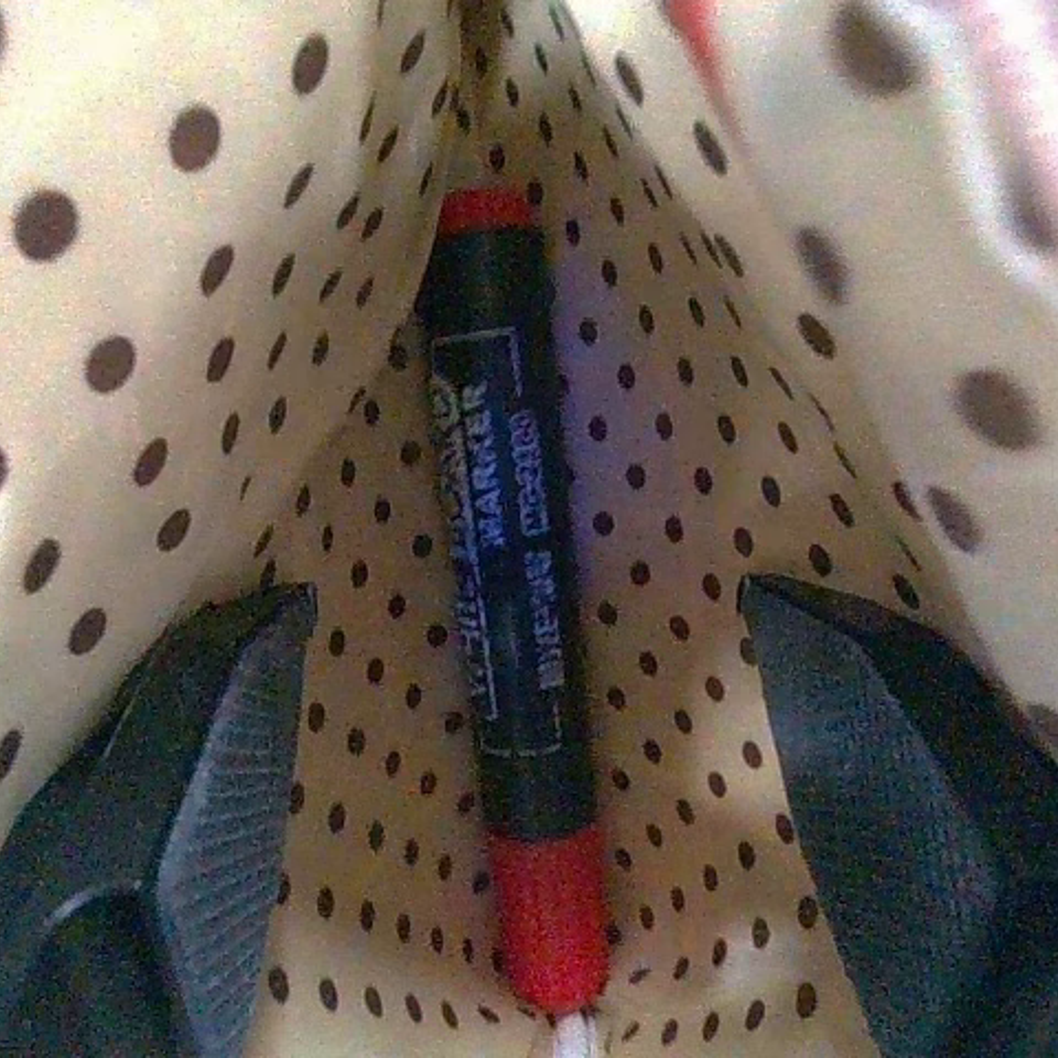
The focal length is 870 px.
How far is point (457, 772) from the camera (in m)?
0.140
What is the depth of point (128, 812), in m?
0.062
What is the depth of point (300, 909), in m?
0.116
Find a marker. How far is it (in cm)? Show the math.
Position in the image: (486, 298)
Edge pixels: (476, 189), (549, 1010)
Span in pixels = √((549 − 476)² + (1010 − 189)²) = 824 px
Actual span ≈ 12.4 cm
Distance from the camera = focal length × actual span ÷ span in pixels = 870 × 12.4 ÷ 824 = 13.1 cm
